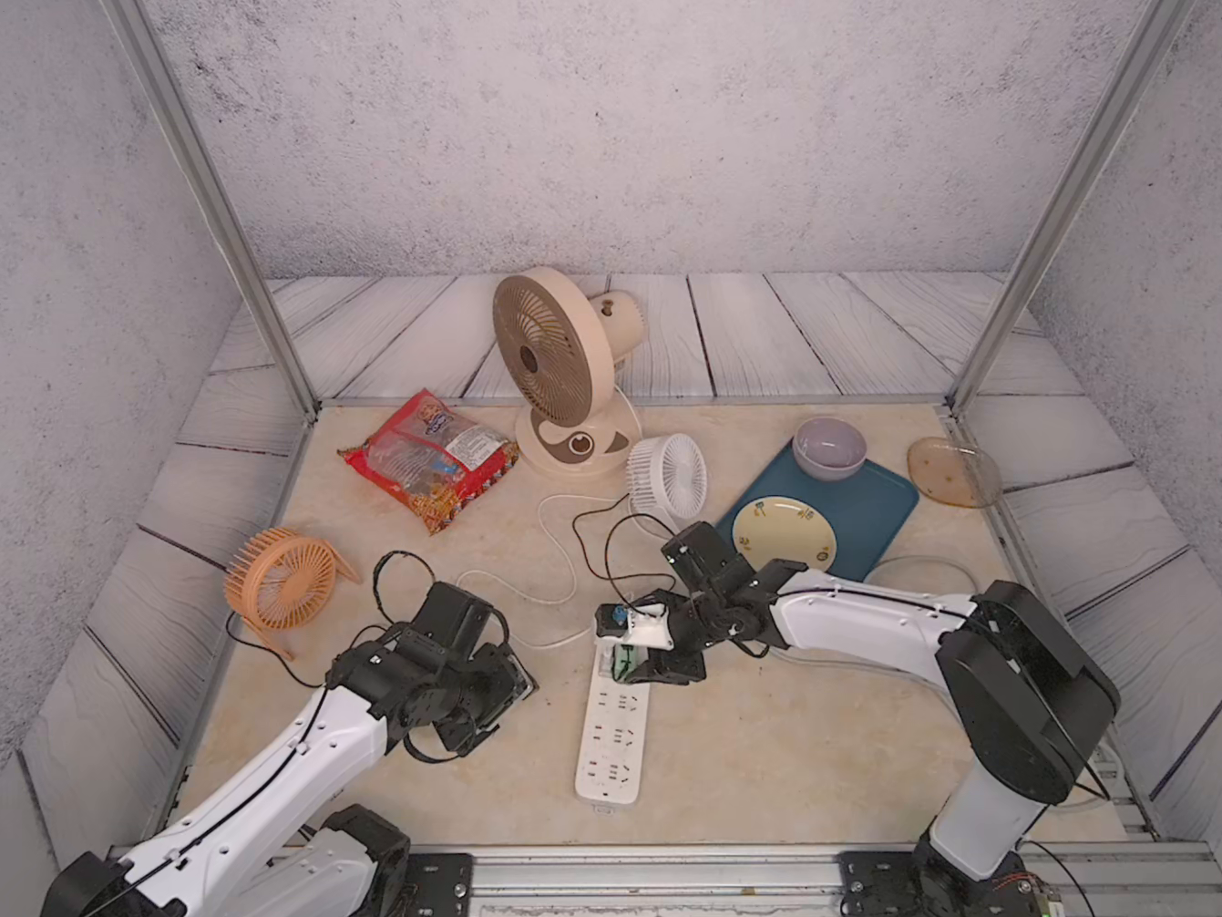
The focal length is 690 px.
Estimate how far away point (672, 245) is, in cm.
104.6
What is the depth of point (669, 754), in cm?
84.2
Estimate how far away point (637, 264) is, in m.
1.068
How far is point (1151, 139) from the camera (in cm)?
83.9
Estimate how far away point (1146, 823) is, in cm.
82.0
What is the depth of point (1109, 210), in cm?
91.0
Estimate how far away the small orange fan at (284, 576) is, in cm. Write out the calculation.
Endpoints: (246, 536), (323, 617)
Real size ≈ 15.3 cm
Size in pixels = √((323 - 246)² + (617 - 536)²) = 112 px
Depth = focal length · real size / size in pixels = 690 · 15.3 / 112 = 94.3 cm
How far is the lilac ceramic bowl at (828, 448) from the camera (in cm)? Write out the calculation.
Endpoints: (790, 448), (867, 448)
Real size ≈ 12.1 cm
Size in pixels = 867 - 790 = 77 px
Depth = focal length · real size / size in pixels = 690 · 12.1 / 77 = 108.4 cm
